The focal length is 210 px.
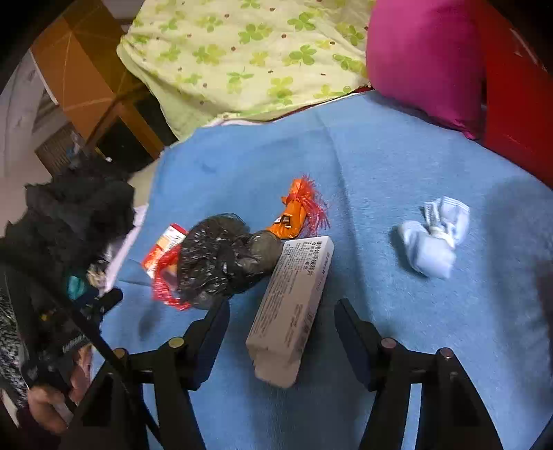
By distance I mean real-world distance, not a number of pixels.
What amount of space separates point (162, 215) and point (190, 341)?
44.7 cm

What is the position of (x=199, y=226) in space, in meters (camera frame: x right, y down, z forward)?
(-0.083, -0.018, 0.205)

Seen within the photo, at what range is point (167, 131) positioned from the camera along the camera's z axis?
815mm

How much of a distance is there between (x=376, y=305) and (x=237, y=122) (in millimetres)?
600

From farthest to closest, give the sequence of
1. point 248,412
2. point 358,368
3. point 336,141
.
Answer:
point 336,141 > point 248,412 > point 358,368

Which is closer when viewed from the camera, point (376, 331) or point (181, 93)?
point (376, 331)

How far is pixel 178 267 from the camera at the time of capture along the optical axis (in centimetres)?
19.2

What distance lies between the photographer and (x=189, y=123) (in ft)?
2.639

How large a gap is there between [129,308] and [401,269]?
0.392 m

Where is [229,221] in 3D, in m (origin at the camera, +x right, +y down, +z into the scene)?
(-0.051, -0.023, 0.209)

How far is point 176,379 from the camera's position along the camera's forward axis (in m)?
0.055

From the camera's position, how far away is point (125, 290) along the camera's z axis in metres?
0.328

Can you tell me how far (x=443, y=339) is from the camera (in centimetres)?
10.0

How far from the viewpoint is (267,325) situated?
0.143 m

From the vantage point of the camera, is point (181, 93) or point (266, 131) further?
point (181, 93)

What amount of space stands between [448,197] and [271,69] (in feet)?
2.390

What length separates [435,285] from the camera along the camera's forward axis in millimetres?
124
